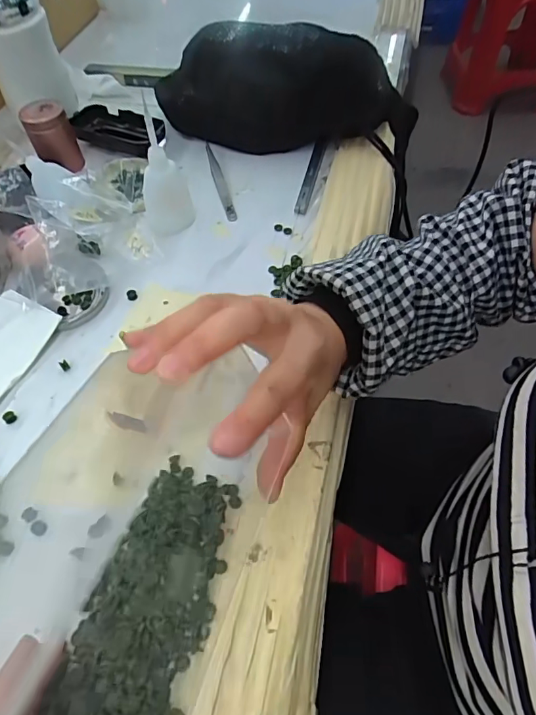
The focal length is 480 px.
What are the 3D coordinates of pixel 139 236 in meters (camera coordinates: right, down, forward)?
(-0.125, -0.118, 0.466)

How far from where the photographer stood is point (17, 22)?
48.6 cm

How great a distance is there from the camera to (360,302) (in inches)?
11.87

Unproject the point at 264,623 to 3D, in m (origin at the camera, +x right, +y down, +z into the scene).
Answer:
(-0.002, 0.155, 0.279)

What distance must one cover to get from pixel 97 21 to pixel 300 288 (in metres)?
0.728

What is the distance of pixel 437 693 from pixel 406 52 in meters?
0.765

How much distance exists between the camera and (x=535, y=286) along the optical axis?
1.190ft

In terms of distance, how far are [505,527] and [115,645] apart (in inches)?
8.47

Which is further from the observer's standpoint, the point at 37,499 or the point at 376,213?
the point at 376,213

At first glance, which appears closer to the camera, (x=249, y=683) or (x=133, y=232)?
(x=249, y=683)

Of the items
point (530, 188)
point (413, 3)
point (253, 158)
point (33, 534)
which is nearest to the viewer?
point (33, 534)

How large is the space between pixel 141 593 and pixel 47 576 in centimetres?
6.7

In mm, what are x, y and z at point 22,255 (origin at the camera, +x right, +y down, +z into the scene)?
(-223, -92, 435)

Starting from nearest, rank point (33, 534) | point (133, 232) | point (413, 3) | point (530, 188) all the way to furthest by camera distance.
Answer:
point (33, 534) → point (530, 188) → point (133, 232) → point (413, 3)

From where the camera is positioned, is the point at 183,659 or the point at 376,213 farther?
the point at 376,213

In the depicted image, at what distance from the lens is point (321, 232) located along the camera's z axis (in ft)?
1.516

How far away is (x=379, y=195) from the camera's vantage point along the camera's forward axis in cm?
50.4

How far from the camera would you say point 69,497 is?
31.8cm

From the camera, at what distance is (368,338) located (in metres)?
0.303

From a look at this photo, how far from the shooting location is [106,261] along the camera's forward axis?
0.447 meters

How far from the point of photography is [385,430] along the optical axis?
595 mm

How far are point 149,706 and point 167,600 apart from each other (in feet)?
0.164

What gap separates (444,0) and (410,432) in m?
2.558
